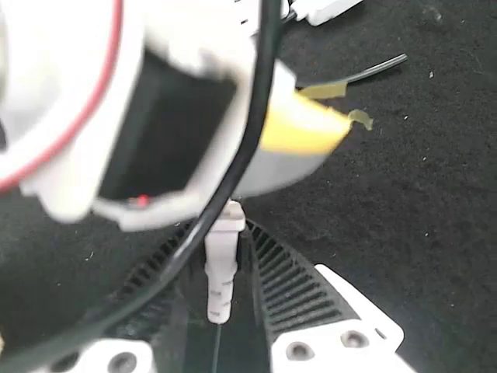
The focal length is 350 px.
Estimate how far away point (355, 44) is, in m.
0.237
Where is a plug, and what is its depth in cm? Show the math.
Pixel: (219, 287)
Endpoints: (206, 259), (237, 264)
Span in the image = √((237 − 206)² + (264 − 259)²) = 31 px
True span ≈ 1.1 cm
Distance from the camera = focal length × true span / span in the image = 350 × 1.1 / 31 = 12.4 cm
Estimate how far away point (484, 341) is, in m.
0.175
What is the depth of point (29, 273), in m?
0.176
